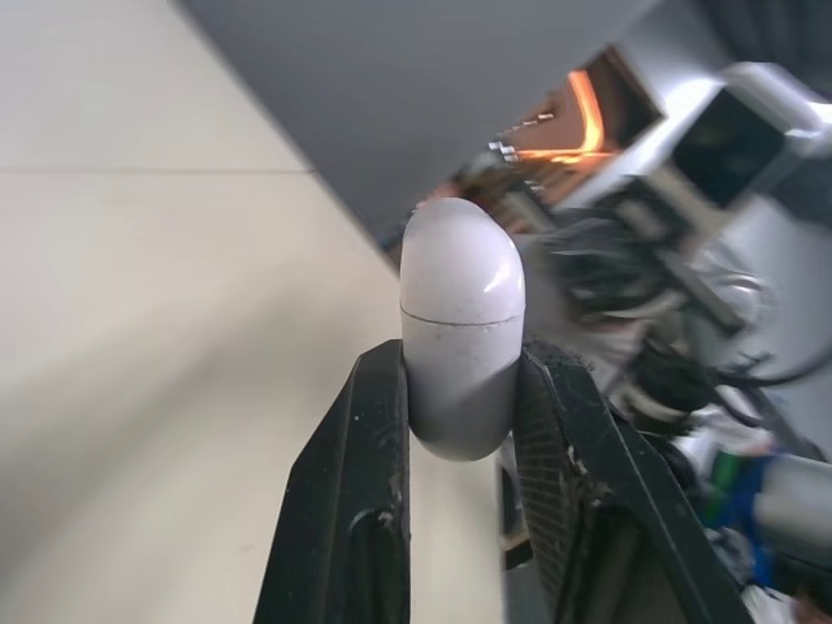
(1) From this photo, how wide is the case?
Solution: 0.020 m
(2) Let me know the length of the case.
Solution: 0.044 m
